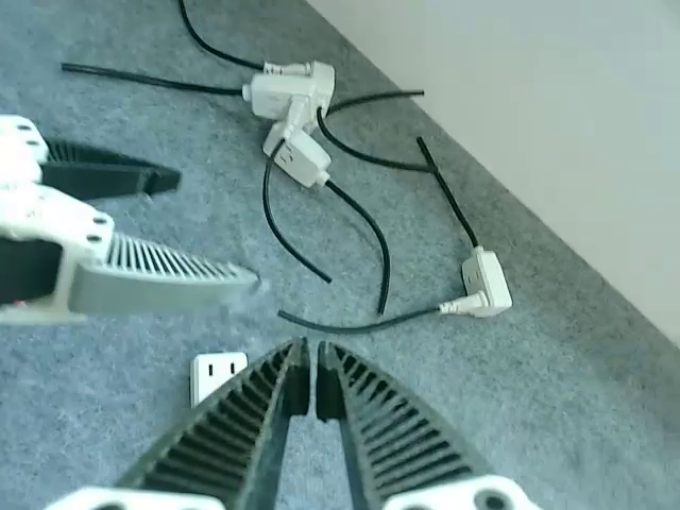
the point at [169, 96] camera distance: 0.361 m
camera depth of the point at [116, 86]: 0.345 m
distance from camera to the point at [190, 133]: 0.354 m
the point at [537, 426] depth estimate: 0.370 m
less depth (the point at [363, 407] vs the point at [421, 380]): the point at [363, 407]
